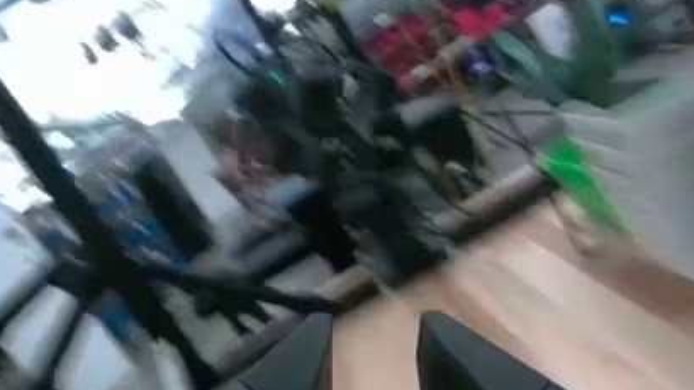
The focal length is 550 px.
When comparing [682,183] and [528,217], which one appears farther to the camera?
[528,217]

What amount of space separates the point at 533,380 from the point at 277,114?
1.948 feet

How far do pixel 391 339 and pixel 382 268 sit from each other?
133mm

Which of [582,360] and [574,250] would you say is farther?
[574,250]

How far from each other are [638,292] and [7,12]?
4340 mm

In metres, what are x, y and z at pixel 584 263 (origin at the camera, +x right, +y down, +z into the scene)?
(0.267, 0.079, 0.627)

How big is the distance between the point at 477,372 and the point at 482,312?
1.990ft

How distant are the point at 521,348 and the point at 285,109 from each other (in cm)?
36.3

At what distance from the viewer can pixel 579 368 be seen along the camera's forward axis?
1.516ft

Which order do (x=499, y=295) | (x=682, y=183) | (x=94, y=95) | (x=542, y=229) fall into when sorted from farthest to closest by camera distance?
(x=94, y=95) > (x=542, y=229) > (x=499, y=295) > (x=682, y=183)

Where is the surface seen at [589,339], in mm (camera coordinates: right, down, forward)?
(218, 131, 493)

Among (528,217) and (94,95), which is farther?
(94,95)

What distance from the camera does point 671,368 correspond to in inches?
15.97

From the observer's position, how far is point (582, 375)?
0.450 m

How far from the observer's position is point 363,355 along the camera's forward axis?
72.4 centimetres

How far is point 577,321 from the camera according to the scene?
1.733ft

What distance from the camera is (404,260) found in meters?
0.818

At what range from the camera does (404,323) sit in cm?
75.0

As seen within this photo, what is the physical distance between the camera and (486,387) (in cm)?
7.1

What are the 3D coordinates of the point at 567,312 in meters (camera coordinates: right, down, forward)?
(0.221, 0.119, 0.553)

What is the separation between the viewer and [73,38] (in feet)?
12.397

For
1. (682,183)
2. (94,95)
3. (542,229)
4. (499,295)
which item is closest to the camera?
(682,183)

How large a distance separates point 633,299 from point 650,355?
0.292ft
